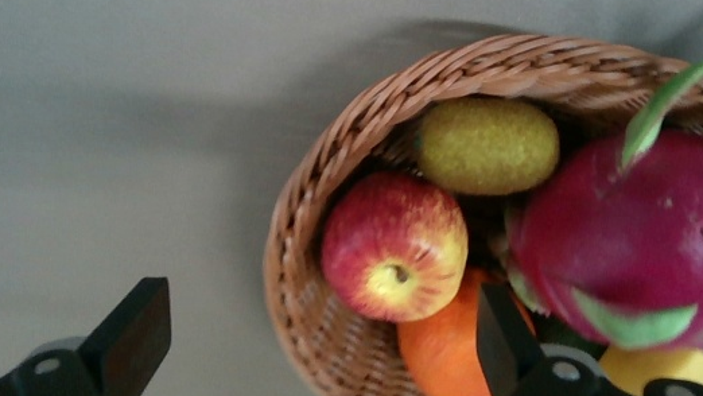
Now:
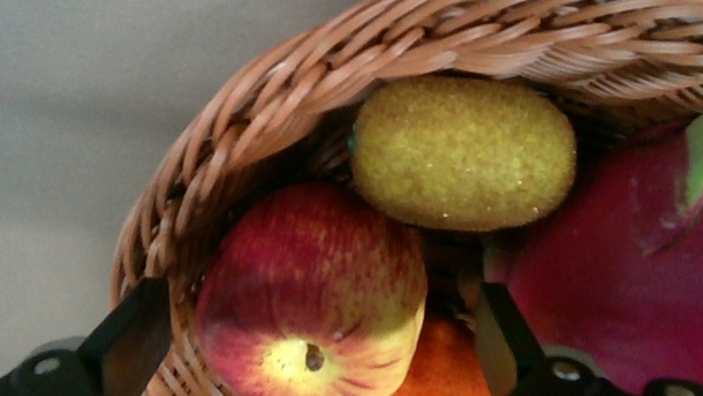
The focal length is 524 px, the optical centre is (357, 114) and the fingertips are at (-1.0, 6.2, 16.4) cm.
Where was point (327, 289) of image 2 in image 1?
[410, 228]
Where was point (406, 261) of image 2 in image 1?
[455, 215]
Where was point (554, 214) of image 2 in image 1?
[547, 182]
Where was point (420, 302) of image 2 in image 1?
[465, 240]
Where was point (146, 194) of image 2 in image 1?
[295, 175]
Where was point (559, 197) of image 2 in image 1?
[549, 170]
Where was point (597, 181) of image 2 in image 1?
[572, 160]
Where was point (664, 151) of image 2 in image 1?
[611, 139]
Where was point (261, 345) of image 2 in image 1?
[369, 267]
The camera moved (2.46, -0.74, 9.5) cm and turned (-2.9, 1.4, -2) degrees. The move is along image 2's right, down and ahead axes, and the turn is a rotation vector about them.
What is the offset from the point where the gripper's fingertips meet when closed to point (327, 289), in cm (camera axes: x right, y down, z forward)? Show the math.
Match in image 1: (410, 228)
Lens distortion: small
With the camera's turn undone = (410, 228) rotated by (2.9, -1.4, 2) degrees = (393, 202)
Shift in y = 202 - 289 = -87 px
Pixels from centre = 202 - 114 = 88 px
Depth = (focal length * move down - pixels from centre * move ahead) / shift = (524 * (-0.74) - 88 * 9.5) / (-87) = (-387.76 - 836) / (-87) = -1223.76 / (-87) = 14.1 cm
Right of the camera = (x - centre x) * depth / focal length = (327 - 357) * 14.1 / 524 = -0.8 cm
Down from the camera = (y - centre y) * depth / focal length = (289 - 114) * 14.1 / 524 = 4.7 cm
From the fingertips = (right, down, depth) - fingertips = (-0.8, 4.7, 14.1) - (-1.0, 6.2, 16.4) = (0.2, -1.5, -2.3) cm
Between the fingers? maybe
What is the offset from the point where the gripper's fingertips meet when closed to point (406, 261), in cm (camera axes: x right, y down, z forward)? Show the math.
Match in image 1: (455, 215)
Lens distortion: small
With the camera's turn undone = (455, 215) rotated by (2.9, -1.4, 2) degrees = (438, 190)
Shift in y = 190 - 261 = -71 px
Pixels from centre = 190 - 114 = 76 px
Depth = (focal length * move down - pixels from centre * move ahead) / shift = (524 * (-0.74) - 76 * 9.5) / (-71) = (-387.76 - 722) / (-71) = -1109.76 / (-71) = 15.6 cm
Right of the camera = (x - centre x) * depth / focal length = (406 - 357) * 15.6 / 524 = 1.5 cm
Down from the camera = (y - centre y) * depth / focal length = (261 - 114) * 15.6 / 524 = 4.4 cm
From the fingertips = (right, down, depth) - fingertips = (1.5, 4.4, 15.6) - (-1.0, 6.2, 16.4) = (2.5, -1.8, -0.8) cm
Between the fingers? no
